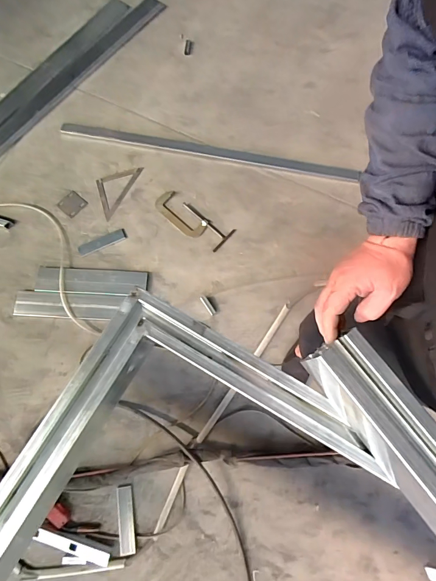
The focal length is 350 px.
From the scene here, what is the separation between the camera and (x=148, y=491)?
118.0cm

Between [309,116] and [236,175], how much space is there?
1.431ft

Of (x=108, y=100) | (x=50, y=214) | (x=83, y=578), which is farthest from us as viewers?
(x=108, y=100)

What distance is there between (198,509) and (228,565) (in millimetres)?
189

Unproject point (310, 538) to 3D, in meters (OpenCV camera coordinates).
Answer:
(0.302, 0.814, 1.136)

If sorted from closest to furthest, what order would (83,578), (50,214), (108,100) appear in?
(83,578)
(50,214)
(108,100)

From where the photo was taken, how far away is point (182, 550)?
44.73 inches

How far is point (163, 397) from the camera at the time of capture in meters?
1.270

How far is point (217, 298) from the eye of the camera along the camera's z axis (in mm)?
1367

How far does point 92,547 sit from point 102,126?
66.32 inches

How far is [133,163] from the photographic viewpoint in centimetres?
154.1

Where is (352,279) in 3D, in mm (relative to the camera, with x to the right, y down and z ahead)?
(164, -14, 422)

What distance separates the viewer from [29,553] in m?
1.102

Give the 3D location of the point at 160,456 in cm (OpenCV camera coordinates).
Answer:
(-19.7, 56.8, 118.5)

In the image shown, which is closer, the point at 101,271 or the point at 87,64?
the point at 101,271

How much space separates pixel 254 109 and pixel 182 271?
0.878 metres

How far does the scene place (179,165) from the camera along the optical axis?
152.0 centimetres

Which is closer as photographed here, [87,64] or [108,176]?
[108,176]

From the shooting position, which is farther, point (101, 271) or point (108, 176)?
point (108, 176)

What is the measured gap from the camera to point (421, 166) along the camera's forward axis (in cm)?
38.5

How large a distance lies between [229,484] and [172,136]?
1.436 metres

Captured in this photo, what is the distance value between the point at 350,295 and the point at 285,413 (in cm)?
20.0

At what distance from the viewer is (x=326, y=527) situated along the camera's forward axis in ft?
3.767
